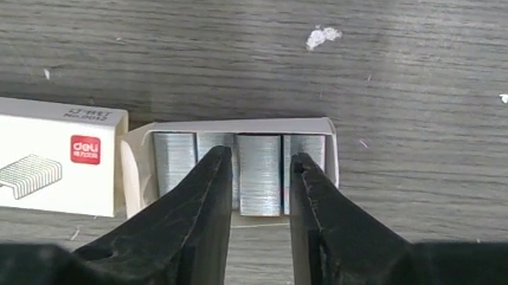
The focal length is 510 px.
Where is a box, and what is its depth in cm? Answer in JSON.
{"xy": [20, 153], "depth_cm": 14.3}
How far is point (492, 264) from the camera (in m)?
0.034
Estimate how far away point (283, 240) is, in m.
0.174
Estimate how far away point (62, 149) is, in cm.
14.3
